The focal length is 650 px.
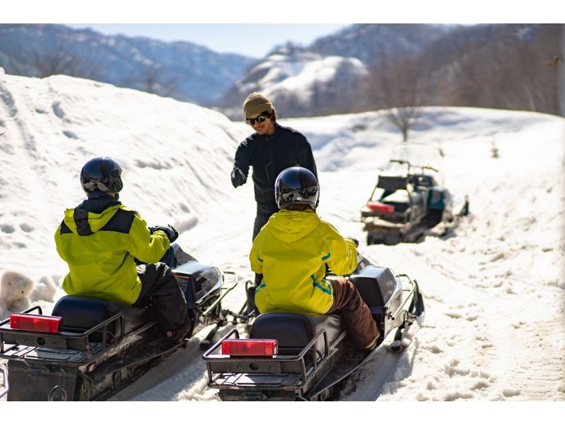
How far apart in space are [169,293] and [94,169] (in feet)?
3.74

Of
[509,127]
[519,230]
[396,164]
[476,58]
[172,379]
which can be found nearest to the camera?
[172,379]

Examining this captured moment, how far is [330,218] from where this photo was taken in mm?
11203

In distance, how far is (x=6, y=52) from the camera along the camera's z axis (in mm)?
13894

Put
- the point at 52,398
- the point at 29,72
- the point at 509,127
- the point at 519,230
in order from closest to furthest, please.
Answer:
the point at 52,398 < the point at 519,230 < the point at 29,72 < the point at 509,127

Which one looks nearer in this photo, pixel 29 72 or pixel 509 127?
pixel 29 72

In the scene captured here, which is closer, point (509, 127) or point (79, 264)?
point (79, 264)

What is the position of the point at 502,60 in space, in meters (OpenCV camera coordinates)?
(14.11, -9.69, 41.68)

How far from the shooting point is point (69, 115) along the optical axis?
12018 millimetres

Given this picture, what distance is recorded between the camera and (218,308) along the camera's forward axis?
588cm

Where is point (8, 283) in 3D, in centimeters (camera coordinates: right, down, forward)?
(-241, 63, 573)

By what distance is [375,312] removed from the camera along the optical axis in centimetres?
499

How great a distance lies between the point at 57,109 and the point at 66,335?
28.6ft

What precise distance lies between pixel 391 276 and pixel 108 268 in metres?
2.30

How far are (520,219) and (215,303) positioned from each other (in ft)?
20.7

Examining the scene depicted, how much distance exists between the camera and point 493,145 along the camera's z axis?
25324 millimetres

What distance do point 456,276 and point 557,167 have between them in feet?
18.0

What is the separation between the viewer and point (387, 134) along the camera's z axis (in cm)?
3328

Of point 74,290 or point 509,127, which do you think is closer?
point 74,290

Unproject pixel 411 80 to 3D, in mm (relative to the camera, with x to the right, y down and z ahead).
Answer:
(6871, -7003, 34684)

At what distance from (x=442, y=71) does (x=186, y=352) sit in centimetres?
5949

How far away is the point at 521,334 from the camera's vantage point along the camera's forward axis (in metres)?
5.52

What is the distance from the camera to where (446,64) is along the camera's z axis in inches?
2516
